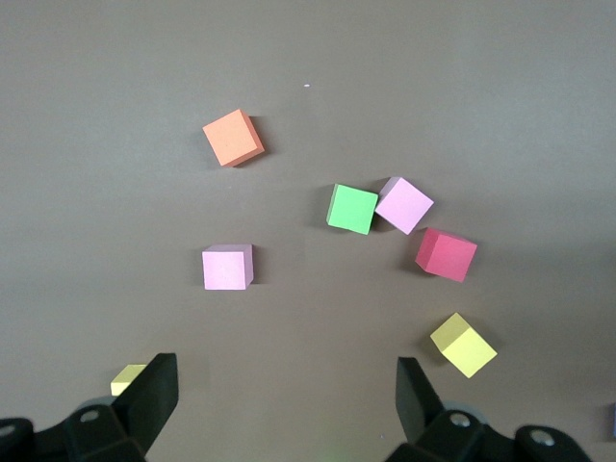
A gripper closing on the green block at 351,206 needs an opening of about 64 mm.
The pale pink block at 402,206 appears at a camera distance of 533 mm.
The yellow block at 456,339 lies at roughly 567 mm from the camera.
